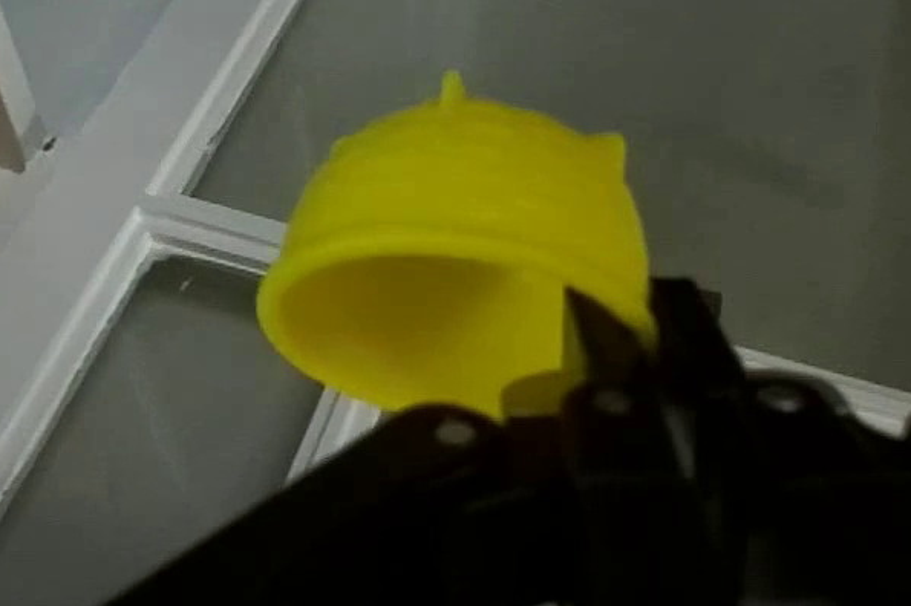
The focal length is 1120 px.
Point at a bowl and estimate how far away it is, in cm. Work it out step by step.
Location: (464, 182)
Edge pixels: (300, 196), (654, 332)
Apparent size = √((654 - 300)² + (332 - 196)²) = 379 px
Actual size ≈ 5.2 cm
Distance = focal length × actual size / apparent size = 1120 × 5.2 / 379 = 15.4 cm
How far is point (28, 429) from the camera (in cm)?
48.7
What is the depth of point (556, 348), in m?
0.185
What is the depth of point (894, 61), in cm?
69.0
